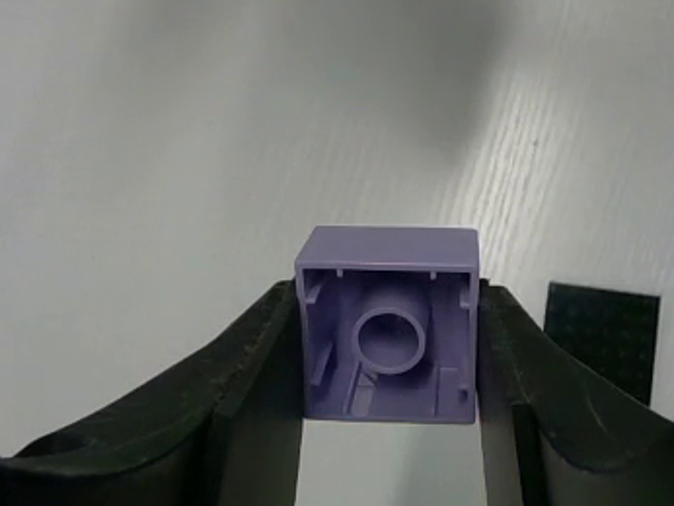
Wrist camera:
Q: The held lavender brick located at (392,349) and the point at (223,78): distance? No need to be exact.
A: ~26 cm
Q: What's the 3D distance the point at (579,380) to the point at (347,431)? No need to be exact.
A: ~25 cm
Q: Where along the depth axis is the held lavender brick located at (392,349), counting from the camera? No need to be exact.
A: ~13 cm
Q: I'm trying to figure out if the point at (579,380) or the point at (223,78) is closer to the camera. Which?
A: the point at (579,380)
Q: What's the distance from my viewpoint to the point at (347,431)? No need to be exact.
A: ~33 cm
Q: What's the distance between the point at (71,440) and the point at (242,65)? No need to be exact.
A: ~30 cm
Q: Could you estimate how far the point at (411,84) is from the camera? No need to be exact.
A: ~35 cm
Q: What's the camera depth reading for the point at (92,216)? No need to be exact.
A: ~37 cm
